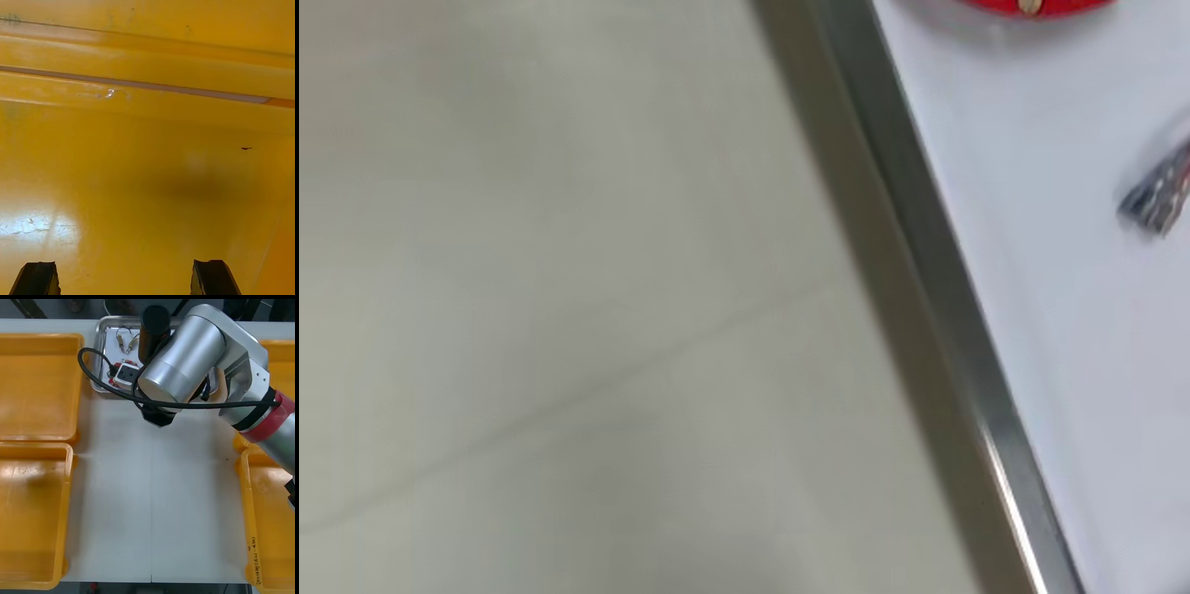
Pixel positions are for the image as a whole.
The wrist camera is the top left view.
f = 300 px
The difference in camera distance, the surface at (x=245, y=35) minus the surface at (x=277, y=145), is -4 cm.
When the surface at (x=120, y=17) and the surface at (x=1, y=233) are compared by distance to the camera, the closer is the surface at (x=120, y=17).
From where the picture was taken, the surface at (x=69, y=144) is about 22 cm away.
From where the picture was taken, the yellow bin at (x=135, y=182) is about 24 cm away.
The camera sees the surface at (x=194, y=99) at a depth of 15 cm.
